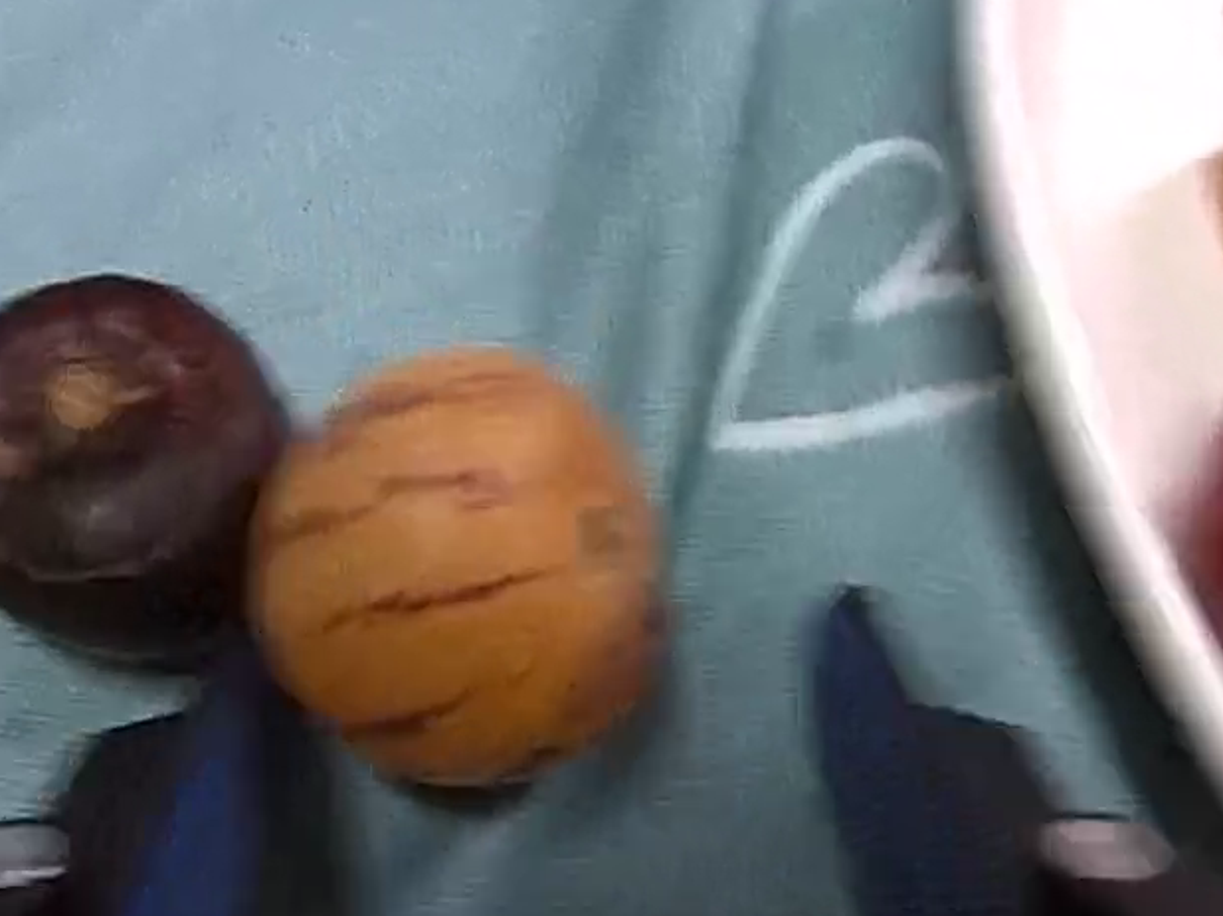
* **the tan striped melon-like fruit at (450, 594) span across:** 0.037 m
